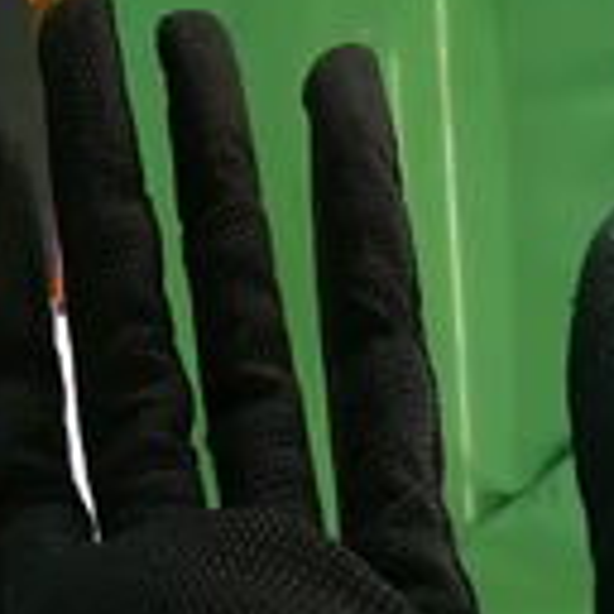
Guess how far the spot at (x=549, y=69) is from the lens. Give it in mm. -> That's 1352 mm.
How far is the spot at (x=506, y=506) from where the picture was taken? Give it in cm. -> 139.6 cm, roughly.
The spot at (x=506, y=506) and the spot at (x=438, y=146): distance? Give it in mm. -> Estimated: 512 mm.
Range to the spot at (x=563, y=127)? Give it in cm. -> About 135.9 cm from the camera.
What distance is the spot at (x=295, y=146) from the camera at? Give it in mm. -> Roughly 1290 mm.
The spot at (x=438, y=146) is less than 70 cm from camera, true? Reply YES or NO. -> NO
